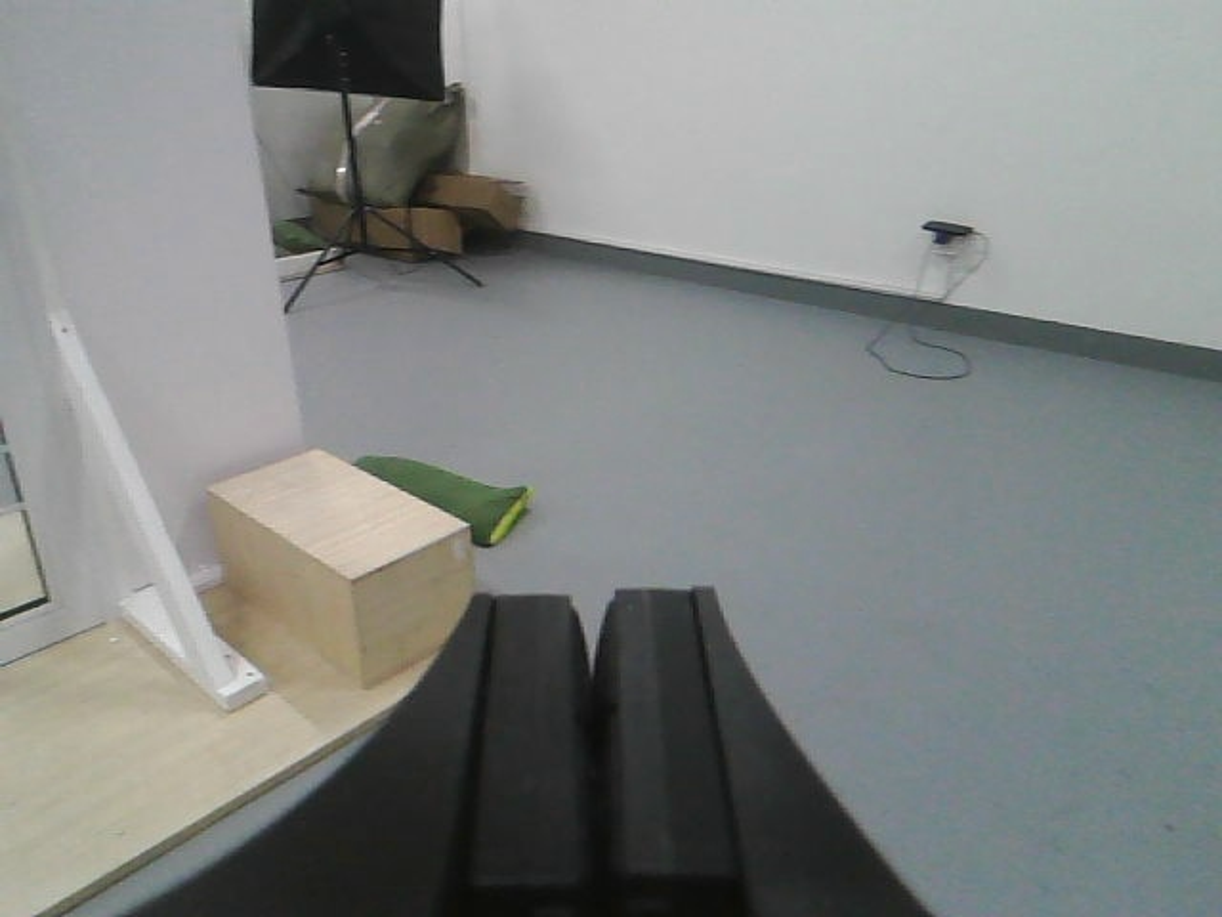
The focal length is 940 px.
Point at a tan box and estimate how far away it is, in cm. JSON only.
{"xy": [350, 558], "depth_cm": 151.4}
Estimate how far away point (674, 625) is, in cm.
13.3
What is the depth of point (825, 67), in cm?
335.7
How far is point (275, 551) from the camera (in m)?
1.613
